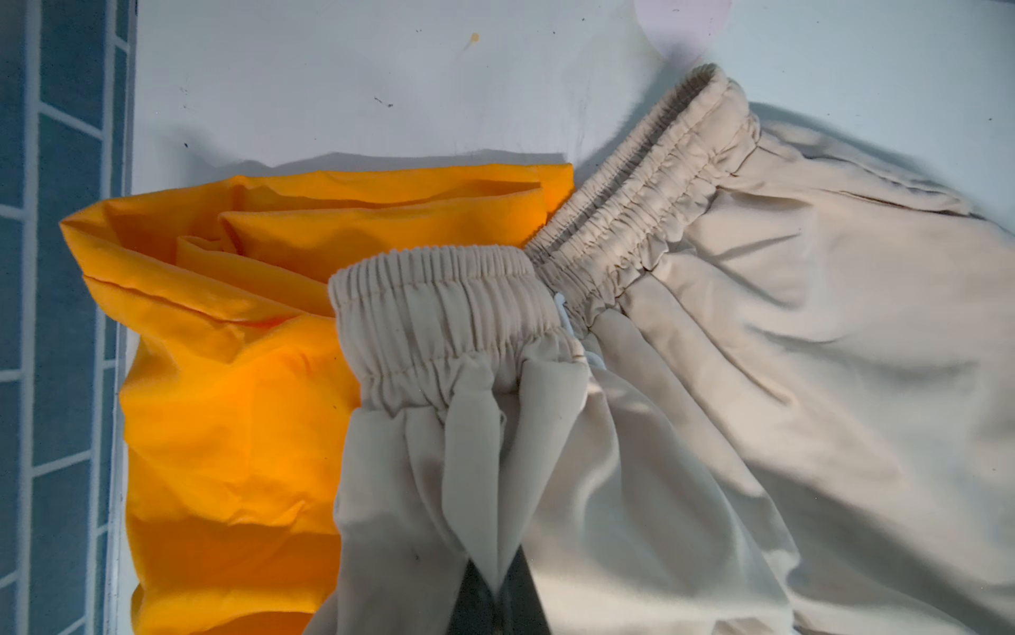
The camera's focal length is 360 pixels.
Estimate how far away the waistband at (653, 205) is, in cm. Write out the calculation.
Actual size ~ 5.4 cm
Edges: (606, 161), (682, 231)
Size in the image = sqrt((682 - 606)**2 + (231 - 161)**2) = 103 px
Distance from the camera = focal length * actual size / size in the image = 360 * 5.4 / 103 = 18.9 cm
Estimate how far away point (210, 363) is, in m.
0.15
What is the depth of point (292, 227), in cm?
19.4
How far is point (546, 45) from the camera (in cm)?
20.5
